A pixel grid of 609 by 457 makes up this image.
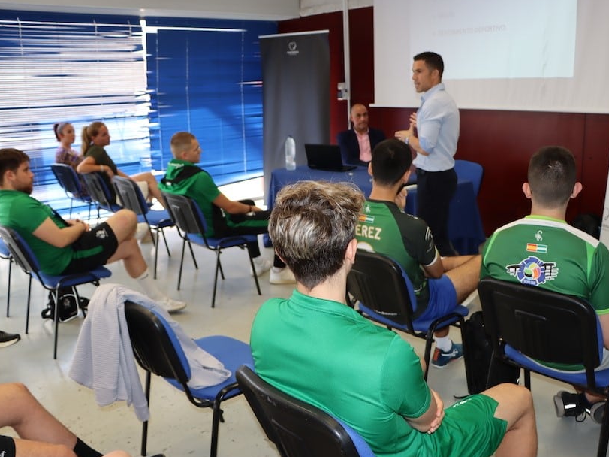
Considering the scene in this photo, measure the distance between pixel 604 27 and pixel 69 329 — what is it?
410 cm

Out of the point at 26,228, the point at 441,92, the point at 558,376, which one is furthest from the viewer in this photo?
the point at 441,92

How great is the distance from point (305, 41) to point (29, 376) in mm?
4862

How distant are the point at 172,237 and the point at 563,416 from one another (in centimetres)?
427

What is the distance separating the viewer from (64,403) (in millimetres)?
2968

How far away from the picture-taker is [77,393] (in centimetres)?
306

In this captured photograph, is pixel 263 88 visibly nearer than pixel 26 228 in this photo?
No

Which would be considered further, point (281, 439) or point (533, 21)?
point (533, 21)

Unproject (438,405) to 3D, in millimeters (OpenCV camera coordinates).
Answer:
(314, 413, 1417)

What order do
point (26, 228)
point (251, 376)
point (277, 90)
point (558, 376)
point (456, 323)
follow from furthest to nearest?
point (277, 90), point (26, 228), point (456, 323), point (558, 376), point (251, 376)

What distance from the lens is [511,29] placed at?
4.83m

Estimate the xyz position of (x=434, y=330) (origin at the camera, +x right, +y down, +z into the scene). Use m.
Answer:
(0.54, 0.42, 2.54)

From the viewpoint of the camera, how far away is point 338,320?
1309mm

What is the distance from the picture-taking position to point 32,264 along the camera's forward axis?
3.35 m

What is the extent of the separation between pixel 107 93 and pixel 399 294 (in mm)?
5387

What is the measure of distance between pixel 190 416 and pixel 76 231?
50.9 inches

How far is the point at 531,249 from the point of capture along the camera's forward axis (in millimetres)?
2022

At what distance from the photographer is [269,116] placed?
7.65m

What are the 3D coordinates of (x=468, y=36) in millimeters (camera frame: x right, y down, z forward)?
(1419, -1655, 5232)

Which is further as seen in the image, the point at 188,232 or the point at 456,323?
the point at 188,232

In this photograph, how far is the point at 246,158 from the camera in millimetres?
8155

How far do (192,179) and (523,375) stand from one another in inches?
93.8

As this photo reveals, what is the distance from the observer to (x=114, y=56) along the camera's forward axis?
22.4 ft
